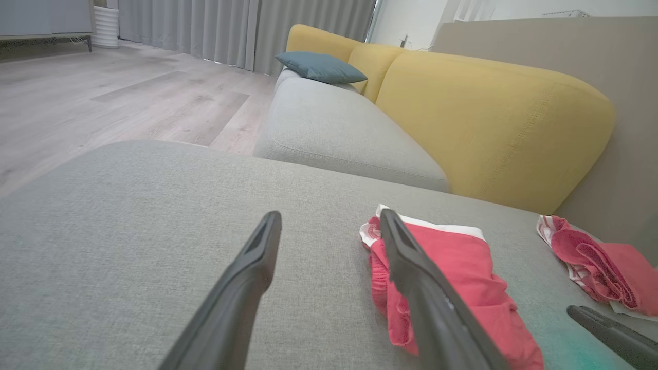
For the surface at (85,212) versus the surface at (87,48), closer to the camera is the surface at (85,212).
The camera sees the surface at (83,84) at a depth of 1.48m.
Measured from the camera, the closer of the surface at (259,73) and the surface at (528,148) is the surface at (528,148).
The surface at (261,99) is at a depth of 2.22m.
Measured in 3D, the distance from the surface at (49,123) to the surface at (261,99) is 1.46m.
